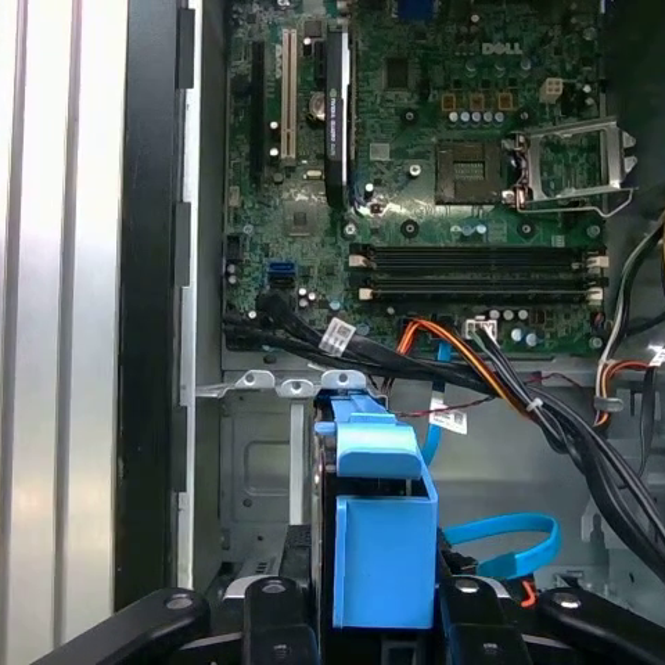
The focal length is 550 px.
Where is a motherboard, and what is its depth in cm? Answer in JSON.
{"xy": [419, 160], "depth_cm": 35.7}
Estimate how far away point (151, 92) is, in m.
0.202
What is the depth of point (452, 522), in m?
0.363
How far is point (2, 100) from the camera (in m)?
0.388
